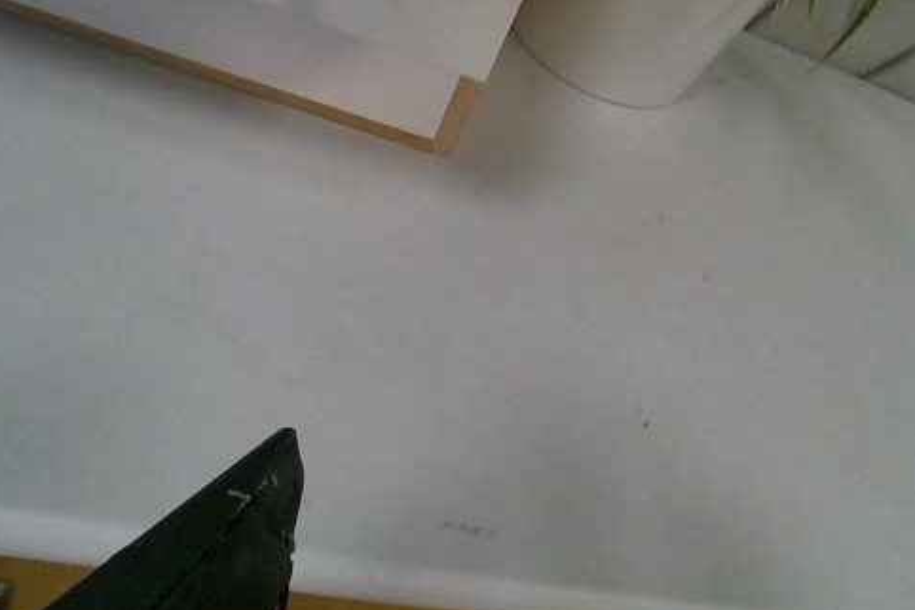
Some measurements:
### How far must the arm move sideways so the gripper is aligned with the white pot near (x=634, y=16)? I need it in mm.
48 right

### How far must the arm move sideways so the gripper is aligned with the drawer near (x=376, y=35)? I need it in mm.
61 left

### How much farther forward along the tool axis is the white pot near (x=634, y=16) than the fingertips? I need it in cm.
37.8

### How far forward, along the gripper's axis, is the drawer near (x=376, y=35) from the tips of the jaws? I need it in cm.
17.8

